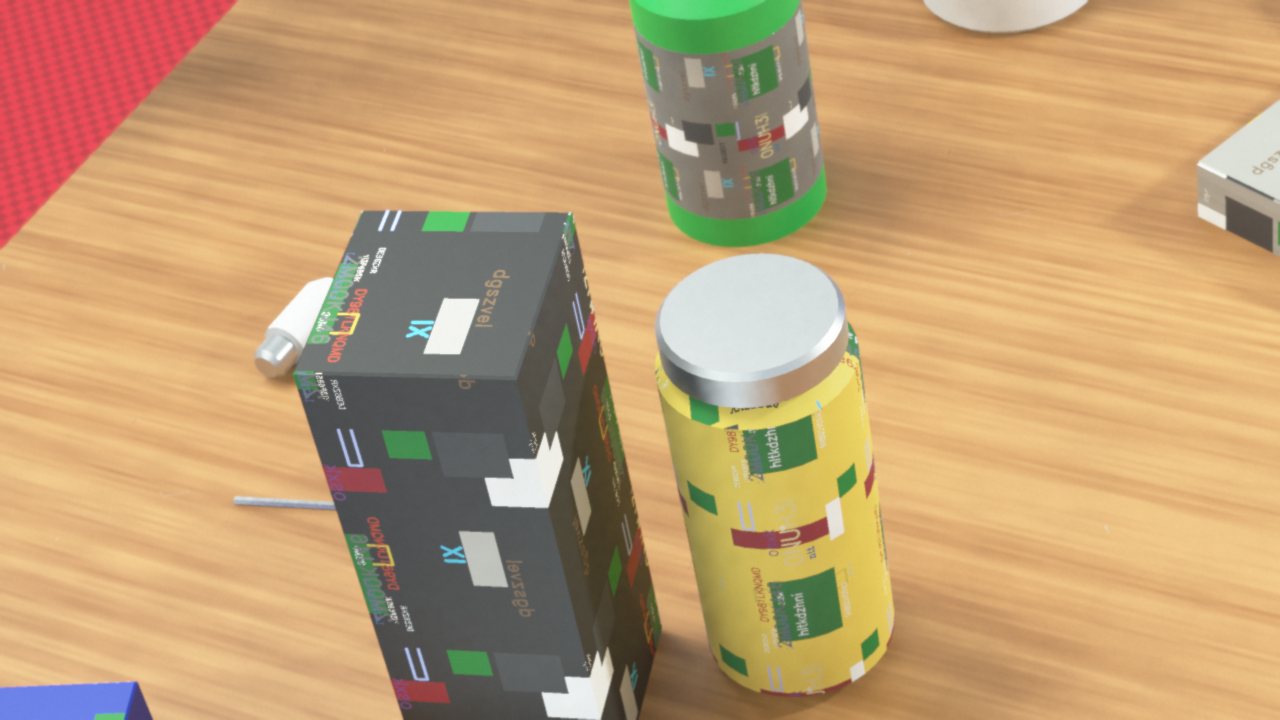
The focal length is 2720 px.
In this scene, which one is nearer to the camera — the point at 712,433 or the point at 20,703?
the point at 712,433

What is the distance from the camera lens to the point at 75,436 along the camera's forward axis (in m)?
1.10

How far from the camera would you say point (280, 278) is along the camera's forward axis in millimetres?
1156

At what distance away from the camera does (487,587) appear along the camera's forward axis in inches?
33.76

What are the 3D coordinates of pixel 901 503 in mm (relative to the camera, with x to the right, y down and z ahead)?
(96, 53, 1001)

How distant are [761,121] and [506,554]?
0.30 m

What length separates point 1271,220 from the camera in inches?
41.80

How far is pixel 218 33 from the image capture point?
130.3cm

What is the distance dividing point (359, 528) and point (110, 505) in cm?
24.6

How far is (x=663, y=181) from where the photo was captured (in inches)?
44.60

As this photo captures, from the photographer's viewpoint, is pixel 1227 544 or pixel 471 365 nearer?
pixel 471 365

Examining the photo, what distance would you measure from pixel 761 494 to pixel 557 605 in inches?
2.91

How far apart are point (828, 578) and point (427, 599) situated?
0.13 meters

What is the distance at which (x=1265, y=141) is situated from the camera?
1080 millimetres

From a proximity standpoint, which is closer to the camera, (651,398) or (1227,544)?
(1227,544)

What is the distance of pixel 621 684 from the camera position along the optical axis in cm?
91.8

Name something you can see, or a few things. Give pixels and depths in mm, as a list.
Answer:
- jar [775,473]: 861 mm

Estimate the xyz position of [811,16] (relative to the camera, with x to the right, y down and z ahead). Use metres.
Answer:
(0.078, -0.156, 1.239)
